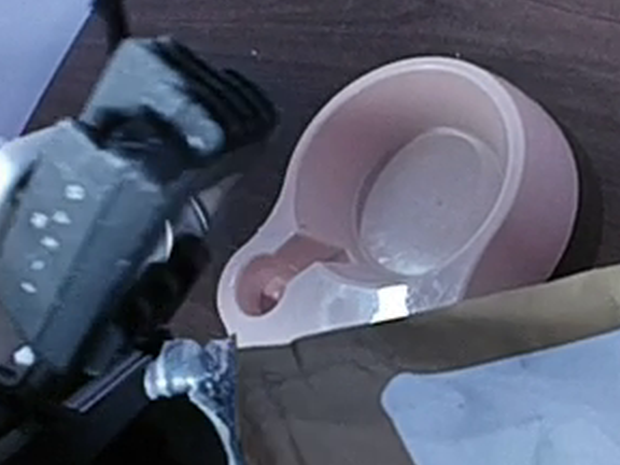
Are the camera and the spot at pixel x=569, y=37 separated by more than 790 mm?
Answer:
No
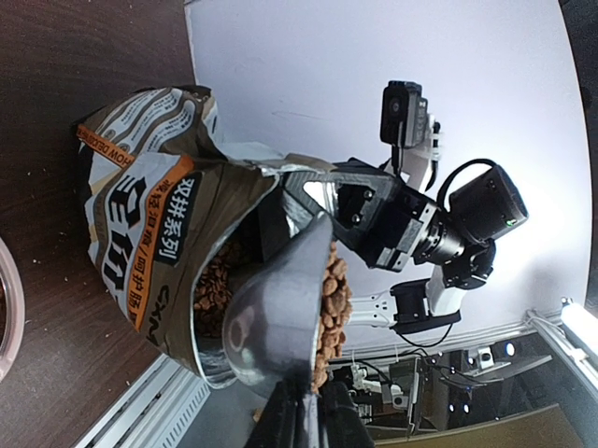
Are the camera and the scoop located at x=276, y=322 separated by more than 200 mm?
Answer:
No
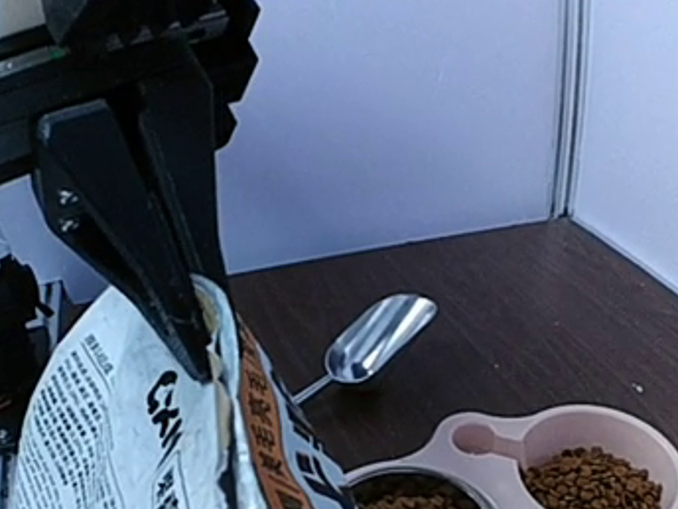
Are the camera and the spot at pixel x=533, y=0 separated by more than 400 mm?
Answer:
Yes
